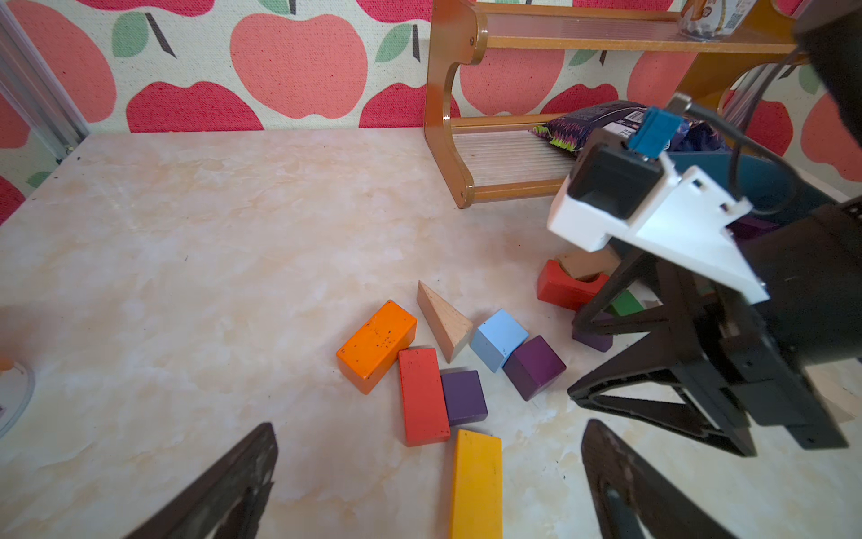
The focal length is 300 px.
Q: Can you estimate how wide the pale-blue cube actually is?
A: Approx. 4.0 centimetres.
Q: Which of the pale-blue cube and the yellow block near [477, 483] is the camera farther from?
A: The pale-blue cube.
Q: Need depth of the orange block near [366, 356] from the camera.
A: Approx. 21.4 centimetres.
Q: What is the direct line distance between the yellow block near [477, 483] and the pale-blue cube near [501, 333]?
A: Approx. 9.4 centimetres.
